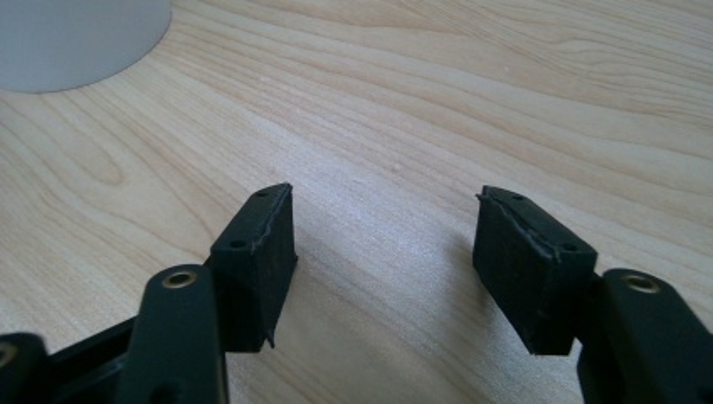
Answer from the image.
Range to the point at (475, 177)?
4.8 inches
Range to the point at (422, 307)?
4.0 inches
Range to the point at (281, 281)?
3.2 inches
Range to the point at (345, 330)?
3.9 inches
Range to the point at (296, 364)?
3.7 inches
